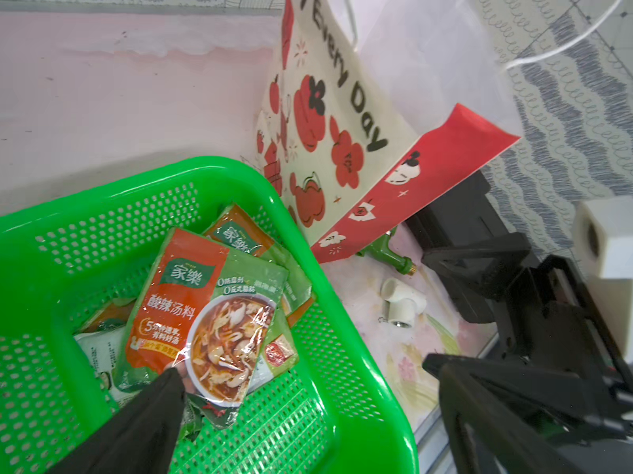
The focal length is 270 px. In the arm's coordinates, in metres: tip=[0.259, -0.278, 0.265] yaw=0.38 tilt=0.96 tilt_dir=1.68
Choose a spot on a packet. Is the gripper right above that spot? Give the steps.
Packet: pixel (201, 316)
Spot straight below the gripper: (240, 371)
Gap right in the image ≈ -0.043 m
Gap up in the image ≈ 0.045 m
Image right, in the arm's axes = (cos(yaw), sin(yaw)) = (cos(0.38), sin(0.38)) = (0.929, 0.371)
Image up, in the arm's axes = (-sin(yaw), cos(yaw)) = (-0.371, 0.929)
Move = gap right * image right + gap up * image up = -0.043 * (0.929, 0.371) + 0.045 * (-0.371, 0.929) = (-0.057, 0.026) m
New position = tip + move = (0.259, -0.278) + (-0.057, 0.026) = (0.202, -0.252) m
Length of the move = sqrt((-0.057)^2 + 0.026^2) = 0.063 m
Lined up (within 0.02 m)? 0.063 >= 0.02, so no
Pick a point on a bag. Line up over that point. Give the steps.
Bag: pixel (354, 168)
Spot straight below the gripper: (240, 371)
Gap right in the image ≈ 0.047 m
Gap up in the image ≈ 0.125 m
Image right, in the arm's axes = (cos(yaw), sin(yaw)) = (cos(0.38), sin(0.38)) = (0.929, 0.371)
Image up, in the arm's axes = (-sin(yaw), cos(yaw)) = (-0.371, 0.929)
Move = gap right * image right + gap up * image up = 0.047 * (0.929, 0.371) + 0.125 * (-0.371, 0.929) = (-0.003, 0.134) m
New position = tip + move = (0.259, -0.278) + (-0.003, 0.134) = (0.256, -0.144) m
Length of the move = sqrt((-0.003)^2 + 0.134^2) = 0.134 m
Lined up to begin with (within 0.02 m)? 0.134 >= 0.02, so no
